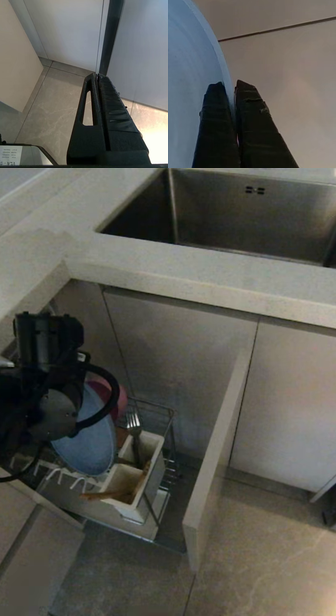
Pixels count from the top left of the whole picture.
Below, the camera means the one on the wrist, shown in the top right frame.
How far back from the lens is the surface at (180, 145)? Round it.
Around 16 cm.
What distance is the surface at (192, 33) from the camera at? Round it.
The depth is 15 cm.
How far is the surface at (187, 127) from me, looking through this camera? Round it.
Estimated at 16 cm.
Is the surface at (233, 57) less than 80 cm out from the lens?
Yes.
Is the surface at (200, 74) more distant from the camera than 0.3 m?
No.
